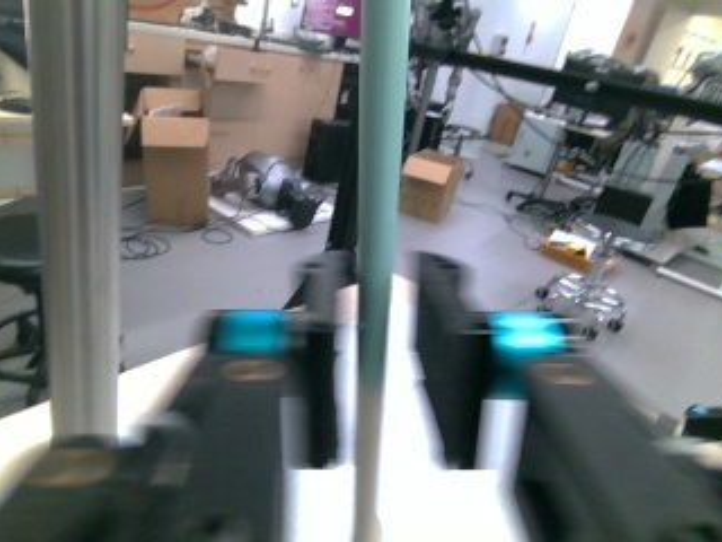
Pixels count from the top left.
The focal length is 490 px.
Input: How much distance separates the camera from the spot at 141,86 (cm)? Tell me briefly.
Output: Estimated at 240 cm.
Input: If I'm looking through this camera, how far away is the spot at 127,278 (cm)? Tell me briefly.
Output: 177 cm from the camera.
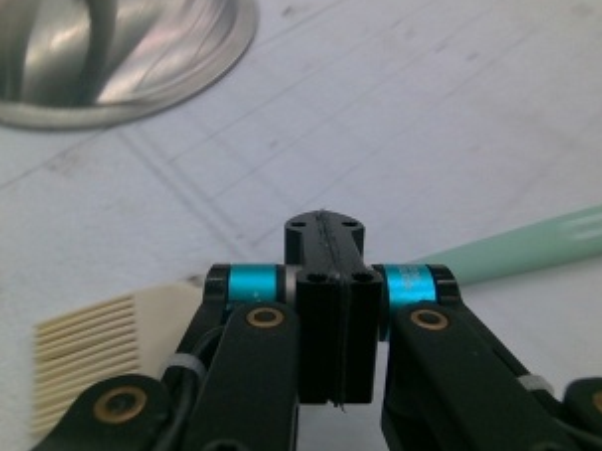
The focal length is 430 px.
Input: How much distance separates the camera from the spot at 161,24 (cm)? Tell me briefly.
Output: Estimated at 19 cm.
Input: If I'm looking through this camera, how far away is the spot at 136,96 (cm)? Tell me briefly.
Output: 17 cm from the camera.
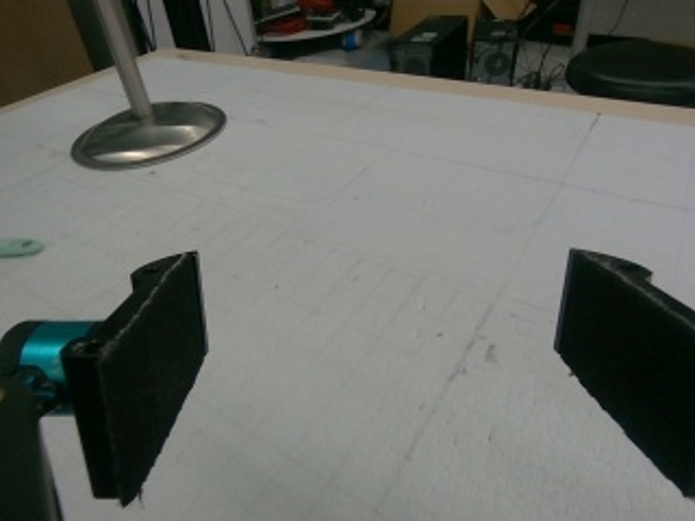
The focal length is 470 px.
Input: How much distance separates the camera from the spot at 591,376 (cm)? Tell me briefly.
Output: Estimated at 9 cm.
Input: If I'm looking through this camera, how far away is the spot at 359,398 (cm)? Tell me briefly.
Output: 21 cm from the camera.
